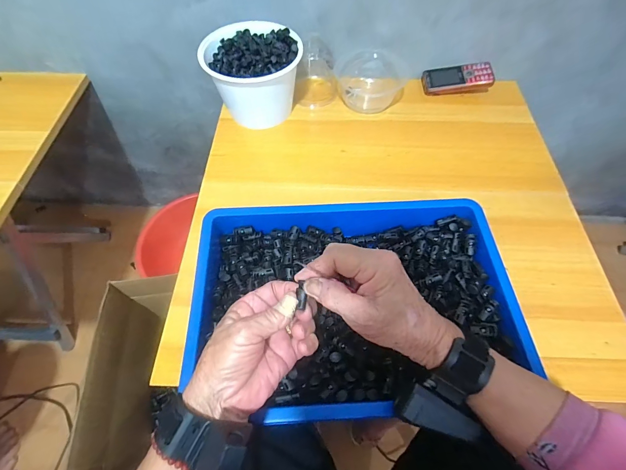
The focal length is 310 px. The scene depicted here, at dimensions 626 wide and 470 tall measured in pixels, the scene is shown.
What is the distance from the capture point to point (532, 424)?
24.7cm

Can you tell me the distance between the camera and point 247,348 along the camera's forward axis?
0.862 feet

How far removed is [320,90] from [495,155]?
35.4 centimetres

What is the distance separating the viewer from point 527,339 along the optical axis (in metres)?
0.333

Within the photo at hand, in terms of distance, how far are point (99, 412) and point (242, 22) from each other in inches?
29.75

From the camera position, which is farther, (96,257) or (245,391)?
(96,257)

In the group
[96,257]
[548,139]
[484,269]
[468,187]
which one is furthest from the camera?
[96,257]

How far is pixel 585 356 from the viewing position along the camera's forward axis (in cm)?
39.0

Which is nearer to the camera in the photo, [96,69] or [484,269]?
[484,269]

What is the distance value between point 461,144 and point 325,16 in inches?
13.16

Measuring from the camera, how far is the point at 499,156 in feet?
1.804

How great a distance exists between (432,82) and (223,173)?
0.452 metres

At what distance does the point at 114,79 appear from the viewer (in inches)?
27.00

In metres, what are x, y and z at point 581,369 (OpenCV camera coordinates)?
(0.328, 0.165, 0.382)

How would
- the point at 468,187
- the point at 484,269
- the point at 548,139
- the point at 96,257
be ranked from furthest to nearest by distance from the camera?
the point at 96,257, the point at 548,139, the point at 468,187, the point at 484,269

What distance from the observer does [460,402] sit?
0.270 meters

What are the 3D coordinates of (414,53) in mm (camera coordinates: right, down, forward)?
(196, -351, 605)

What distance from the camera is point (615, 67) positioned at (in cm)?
64.9

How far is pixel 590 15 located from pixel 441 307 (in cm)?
62.3

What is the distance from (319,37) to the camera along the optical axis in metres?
0.585

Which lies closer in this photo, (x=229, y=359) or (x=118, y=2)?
(x=229, y=359)

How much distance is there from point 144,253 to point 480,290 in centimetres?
85.6

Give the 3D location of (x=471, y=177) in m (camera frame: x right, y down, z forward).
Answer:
(0.270, -0.098, 0.531)
